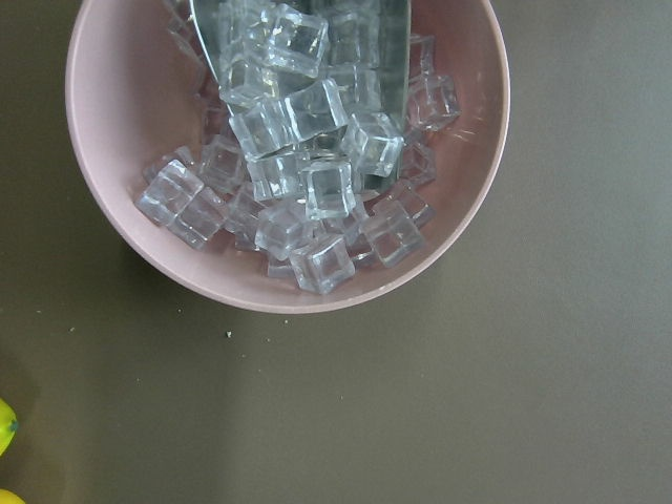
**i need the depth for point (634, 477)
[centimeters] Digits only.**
33.4

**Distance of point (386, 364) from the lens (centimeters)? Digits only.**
32.3

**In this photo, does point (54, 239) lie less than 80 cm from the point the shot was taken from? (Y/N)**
Y.

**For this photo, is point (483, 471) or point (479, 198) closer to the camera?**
point (479, 198)

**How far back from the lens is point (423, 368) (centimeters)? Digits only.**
32.5

